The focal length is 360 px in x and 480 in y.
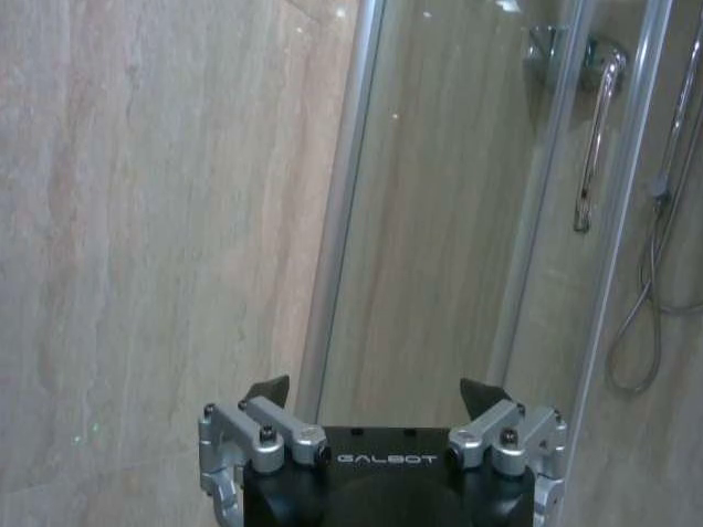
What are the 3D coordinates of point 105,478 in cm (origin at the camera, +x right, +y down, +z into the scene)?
(-38.1, 25.1, 56.0)

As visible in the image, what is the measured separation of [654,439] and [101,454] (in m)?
1.328

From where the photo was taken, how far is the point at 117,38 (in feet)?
1.572

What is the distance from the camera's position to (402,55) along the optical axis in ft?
2.179

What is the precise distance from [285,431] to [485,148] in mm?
473

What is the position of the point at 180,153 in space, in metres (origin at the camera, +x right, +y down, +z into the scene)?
(-0.258, -0.125, 0.550)

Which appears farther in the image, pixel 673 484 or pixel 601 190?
pixel 673 484

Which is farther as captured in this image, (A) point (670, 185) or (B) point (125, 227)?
(A) point (670, 185)

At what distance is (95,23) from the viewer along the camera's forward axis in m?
0.463

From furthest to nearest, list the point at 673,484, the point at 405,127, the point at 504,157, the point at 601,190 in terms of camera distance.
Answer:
the point at 673,484, the point at 405,127, the point at 504,157, the point at 601,190

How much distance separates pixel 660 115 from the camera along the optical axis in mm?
1028

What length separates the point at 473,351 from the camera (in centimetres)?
52.1

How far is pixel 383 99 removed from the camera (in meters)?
0.693

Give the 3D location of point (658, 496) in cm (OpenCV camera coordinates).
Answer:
(85.8, 49.0, 98.9)

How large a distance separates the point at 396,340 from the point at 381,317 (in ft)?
0.146

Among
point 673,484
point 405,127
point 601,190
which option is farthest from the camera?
point 673,484

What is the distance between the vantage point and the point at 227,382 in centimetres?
66.3

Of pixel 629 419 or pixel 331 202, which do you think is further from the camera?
pixel 629 419

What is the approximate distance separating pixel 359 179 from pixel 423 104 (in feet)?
0.538

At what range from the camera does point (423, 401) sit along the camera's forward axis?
576mm

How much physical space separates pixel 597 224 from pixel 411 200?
0.902 feet

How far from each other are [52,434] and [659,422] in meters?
1.383

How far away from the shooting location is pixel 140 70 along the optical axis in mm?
500
